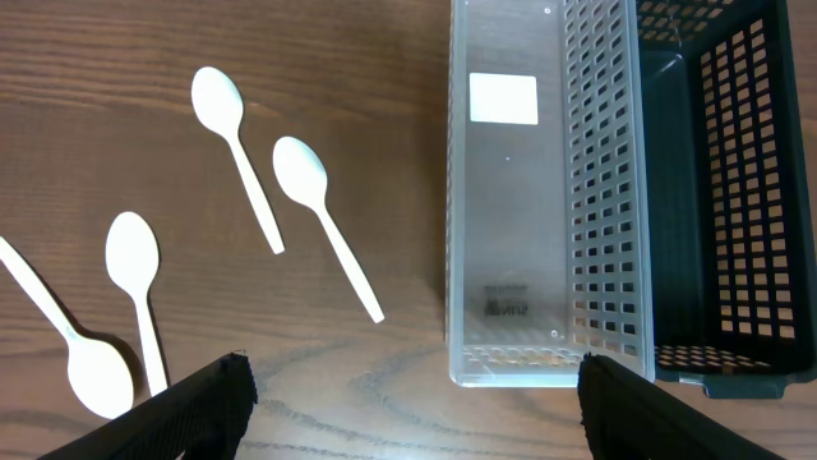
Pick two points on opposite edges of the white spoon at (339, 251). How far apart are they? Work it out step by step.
Physical size: about 16.6 cm
Edge pixels: (282, 138), (374, 320)
Size in pixels = sqrt((374 - 282)^2 + (320 - 138)^2) = 204 px
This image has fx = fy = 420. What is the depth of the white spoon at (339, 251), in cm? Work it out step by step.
Distance from the camera = focal length * physical size / size in pixels = 420 * 16.6 / 204 = 34.2 cm
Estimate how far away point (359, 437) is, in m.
0.316
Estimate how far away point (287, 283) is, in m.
0.326
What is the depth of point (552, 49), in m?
0.376
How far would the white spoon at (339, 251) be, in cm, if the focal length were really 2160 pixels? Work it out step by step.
Distance from the camera = focal length * physical size / size in pixels = 2160 * 16.6 / 204 = 175.8 cm
